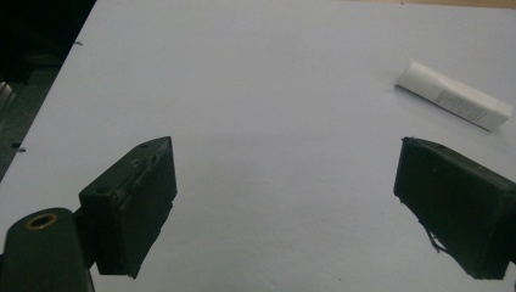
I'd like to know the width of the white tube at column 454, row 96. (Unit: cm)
2.5 cm
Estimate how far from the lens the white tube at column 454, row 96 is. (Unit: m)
0.226 m
